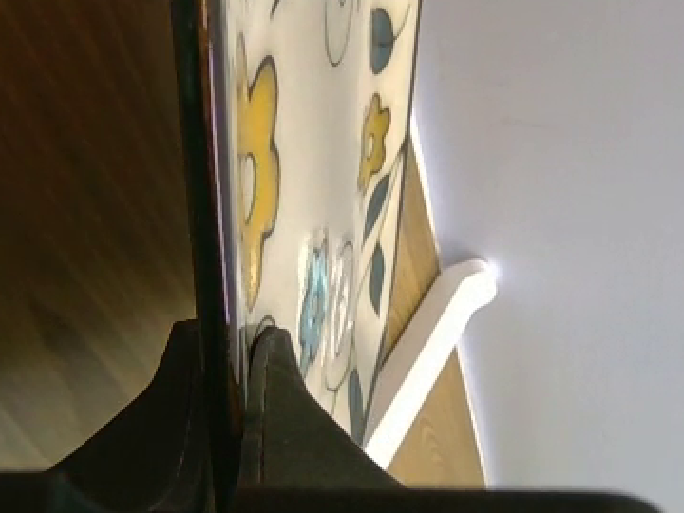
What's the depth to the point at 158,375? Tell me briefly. The point at 158,375 sits 11.2 centimetres from the camera.
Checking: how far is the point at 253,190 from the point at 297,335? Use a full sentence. The point at 253,190 and the point at 297,335 are 5.2 centimetres apart.
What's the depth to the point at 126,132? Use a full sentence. Relative to the camera, the point at 126,132 sits at a depth of 24.3 centimetres.
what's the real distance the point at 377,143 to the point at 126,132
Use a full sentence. In the real scene, the point at 377,143 and the point at 126,132 are separated by 8.5 centimetres, point to point.
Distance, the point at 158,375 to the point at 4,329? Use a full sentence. The direct distance between the point at 158,375 and the point at 4,329 works out to 12.9 centimetres.
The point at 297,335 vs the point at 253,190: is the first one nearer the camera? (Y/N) N
